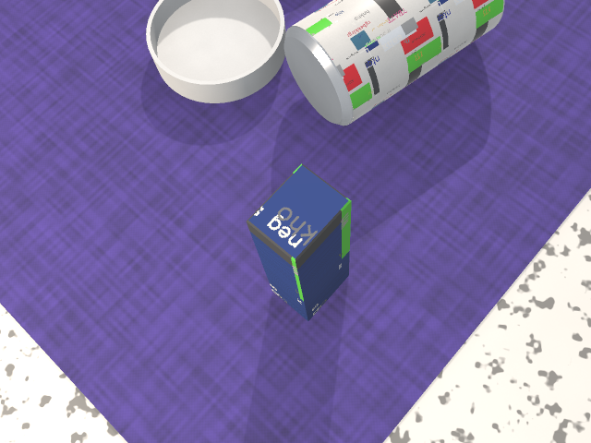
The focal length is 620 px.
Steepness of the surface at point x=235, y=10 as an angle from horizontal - 0 degrees
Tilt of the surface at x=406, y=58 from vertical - 26 degrees
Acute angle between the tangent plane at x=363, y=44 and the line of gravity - 63 degrees
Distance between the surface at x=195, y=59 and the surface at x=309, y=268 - 20 cm
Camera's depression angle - 67 degrees
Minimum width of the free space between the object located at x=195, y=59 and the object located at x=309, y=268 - 11 cm
